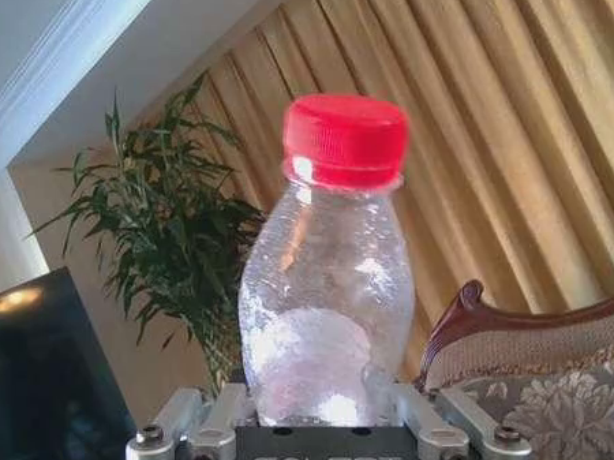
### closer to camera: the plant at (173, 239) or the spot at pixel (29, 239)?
The plant at (173, 239).

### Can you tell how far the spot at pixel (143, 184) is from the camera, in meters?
2.12 m.

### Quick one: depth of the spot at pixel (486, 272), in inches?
88 in.

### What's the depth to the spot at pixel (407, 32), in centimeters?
228 cm.

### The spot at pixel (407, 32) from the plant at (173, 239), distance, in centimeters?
129 cm.

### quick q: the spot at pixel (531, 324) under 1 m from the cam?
No.

